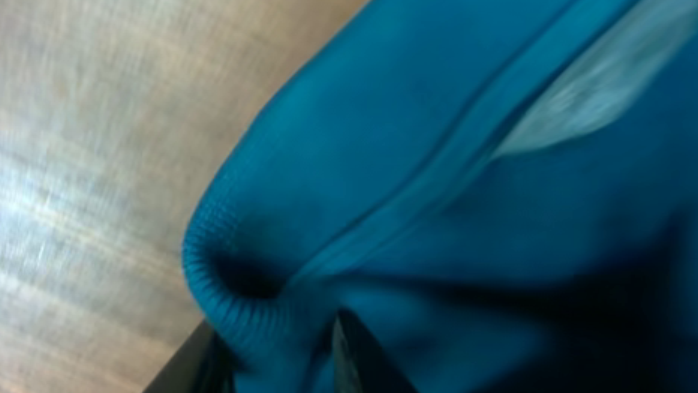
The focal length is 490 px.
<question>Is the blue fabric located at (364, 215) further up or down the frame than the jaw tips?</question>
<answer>up</answer>
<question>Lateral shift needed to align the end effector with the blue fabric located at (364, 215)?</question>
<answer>right 1.6 centimeters</answer>
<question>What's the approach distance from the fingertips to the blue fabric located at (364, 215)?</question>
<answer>1.1 centimeters</answer>
